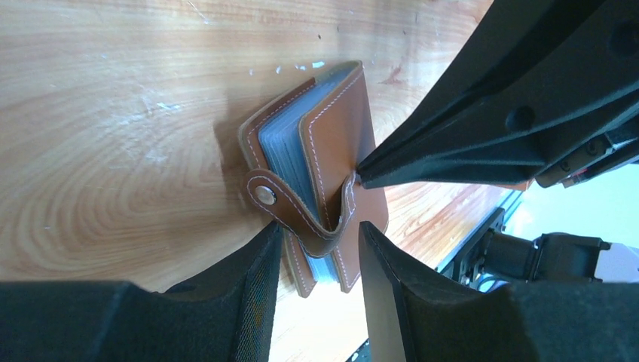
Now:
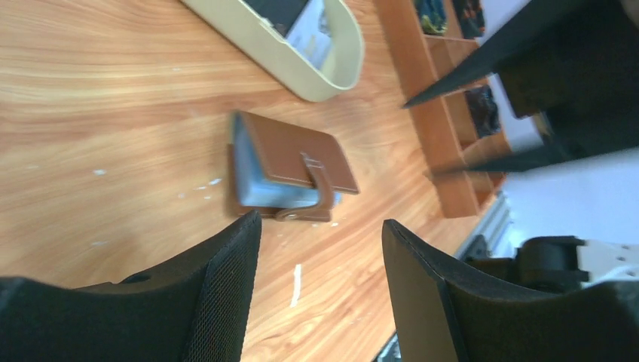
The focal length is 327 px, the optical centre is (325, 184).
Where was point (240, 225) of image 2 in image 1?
on the gripper
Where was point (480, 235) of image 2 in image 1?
[500, 208]
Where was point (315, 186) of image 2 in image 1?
moved
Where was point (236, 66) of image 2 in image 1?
out of view
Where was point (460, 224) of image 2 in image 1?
[492, 192]
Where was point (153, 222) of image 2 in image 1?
[238, 98]
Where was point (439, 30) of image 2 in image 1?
out of view
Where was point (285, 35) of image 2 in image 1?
out of view
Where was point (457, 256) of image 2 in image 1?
[480, 223]
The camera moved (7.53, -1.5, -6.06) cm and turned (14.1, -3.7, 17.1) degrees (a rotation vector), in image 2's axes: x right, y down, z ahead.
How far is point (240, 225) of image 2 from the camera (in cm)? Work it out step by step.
In image 1: it moves with the camera, so can't triangulate
Depth: about 12.6 cm
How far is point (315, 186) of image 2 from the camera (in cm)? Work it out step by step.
In image 1: it moved, so can't triangulate
Depth: about 23.7 cm
